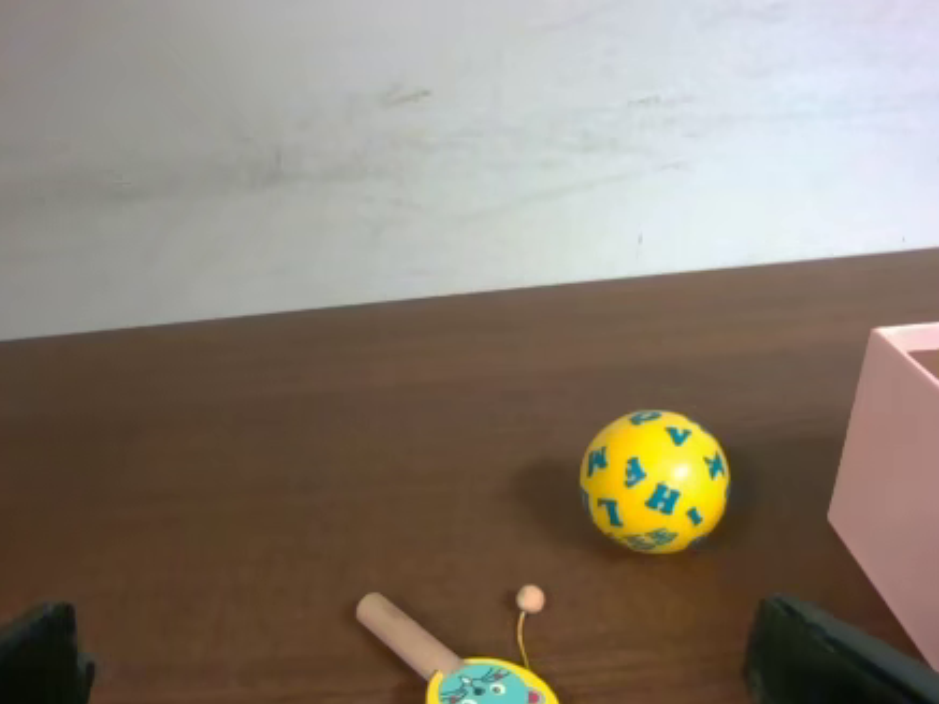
the yellow ball breadth ... 0.067 m
the yellow ball depth from viewpoint ... 0.314 m
